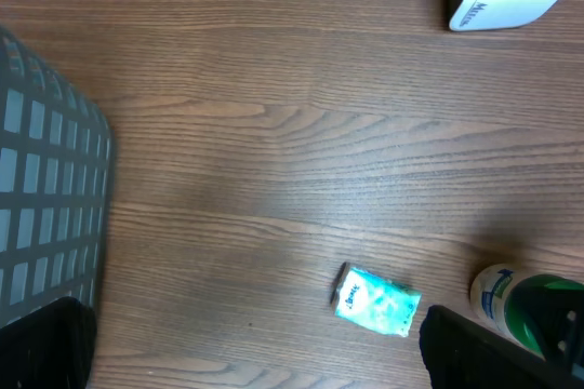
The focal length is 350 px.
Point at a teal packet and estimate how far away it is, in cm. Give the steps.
Pixel: (376, 303)
Opposite edges: (337, 286), (412, 318)
Span in pixels = √((412 - 337)² + (318 - 286)²) = 82 px
Physical span ≈ 7.7 cm
Distance from the camera = focal length × physical span / span in pixels = 350 × 7.7 / 82 = 32.9 cm
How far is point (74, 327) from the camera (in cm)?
9.1
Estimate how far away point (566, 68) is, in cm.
36.3
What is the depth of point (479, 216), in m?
0.36
